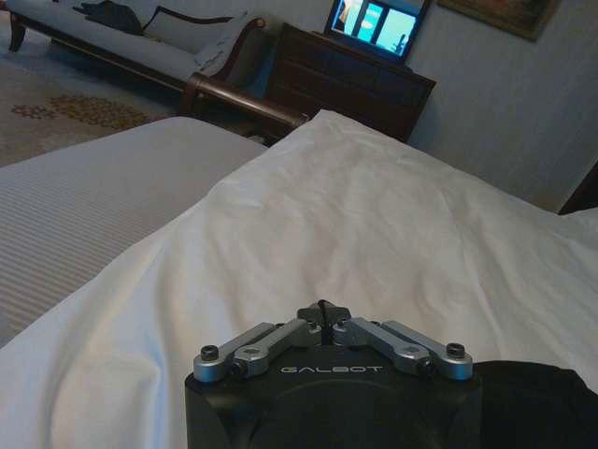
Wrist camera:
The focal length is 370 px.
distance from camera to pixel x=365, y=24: 2.92 meters
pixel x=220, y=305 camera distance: 0.32 meters
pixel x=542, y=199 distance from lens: 3.25 meters
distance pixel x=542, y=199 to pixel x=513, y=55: 1.26 meters
